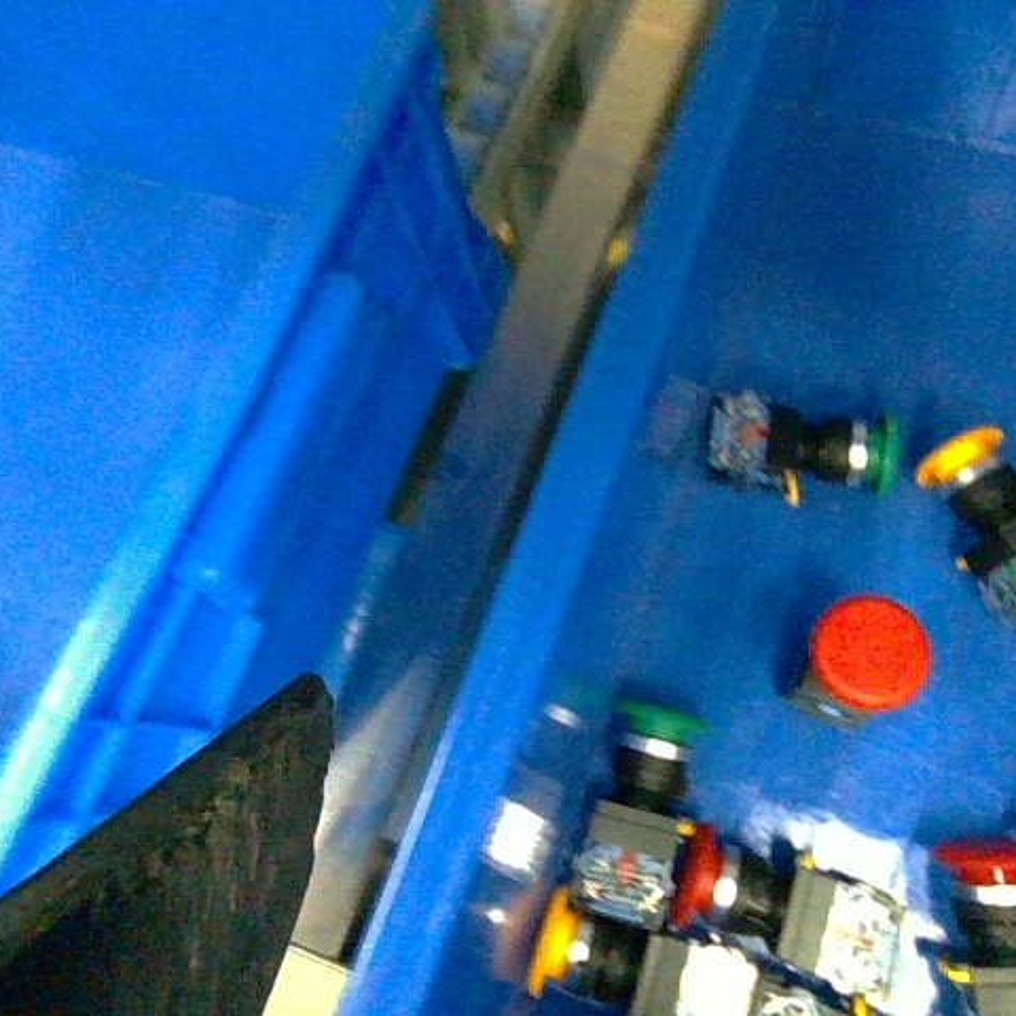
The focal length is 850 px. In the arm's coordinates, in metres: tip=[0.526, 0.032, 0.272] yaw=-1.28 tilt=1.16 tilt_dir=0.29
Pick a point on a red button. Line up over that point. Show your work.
Red button: at (864, 650)
Where the gripper would land: (592, 977)
Error right in the image ≈ 0.079 m
Error up in the image ≈ 0.081 m
Image right, in the arm's axes = (cos(yaw), sin(yaw)) = (cos(-1.28), sin(-1.28)) = (0.287, -0.958)
Image up, in the arm's axes = (-sin(yaw), cos(yaw)) = (0.958, 0.287)
Move = error right × image right + error up × image up = 0.079 × (0.287, -0.958) + 0.081 × (0.958, 0.287) = (0.100, -0.052) m
Goal = tip + move = (0.526, 0.032) + (0.100, -0.052) = (0.626, -0.020) m
Distance to move = √(0.100² + (-0.052)²) = 0.113 m
Lined up before the move (within 0.02 m)? 0.113 ≥ 0.02, so no
